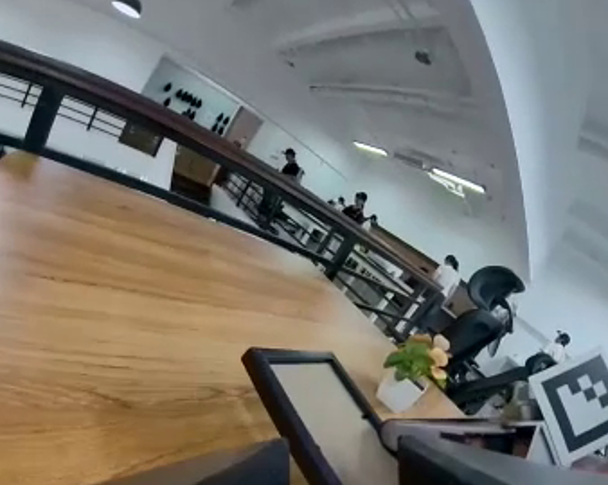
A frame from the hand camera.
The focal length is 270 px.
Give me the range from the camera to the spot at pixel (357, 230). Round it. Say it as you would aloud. one hundred thirty-three centimetres
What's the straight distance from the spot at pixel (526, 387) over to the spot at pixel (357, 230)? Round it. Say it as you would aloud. one hundred eighteen centimetres
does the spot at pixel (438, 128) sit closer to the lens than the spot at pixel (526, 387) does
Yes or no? no
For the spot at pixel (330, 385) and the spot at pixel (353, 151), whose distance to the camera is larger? the spot at pixel (353, 151)
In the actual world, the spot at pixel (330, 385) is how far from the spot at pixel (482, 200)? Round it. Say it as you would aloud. five hundred eighty-five centimetres
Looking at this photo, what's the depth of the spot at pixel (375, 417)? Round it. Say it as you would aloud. twenty centimetres
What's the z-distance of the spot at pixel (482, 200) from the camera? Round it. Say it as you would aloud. four hundred seventy-nine centimetres
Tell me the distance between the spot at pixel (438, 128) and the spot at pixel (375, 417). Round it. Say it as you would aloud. five hundred twenty centimetres
